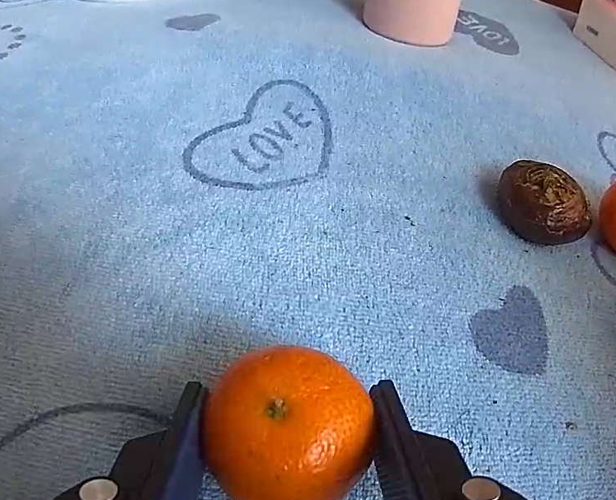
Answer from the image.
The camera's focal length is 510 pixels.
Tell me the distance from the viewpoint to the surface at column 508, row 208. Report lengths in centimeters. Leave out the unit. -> 19.1
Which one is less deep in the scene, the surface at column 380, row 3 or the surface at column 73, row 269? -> surface at column 73, row 269
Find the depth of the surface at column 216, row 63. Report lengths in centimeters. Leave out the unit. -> 24.7
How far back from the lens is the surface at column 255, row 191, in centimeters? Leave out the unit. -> 18.7
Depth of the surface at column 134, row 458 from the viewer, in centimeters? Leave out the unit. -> 8.5
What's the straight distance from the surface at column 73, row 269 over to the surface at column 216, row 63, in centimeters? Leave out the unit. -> 14.4
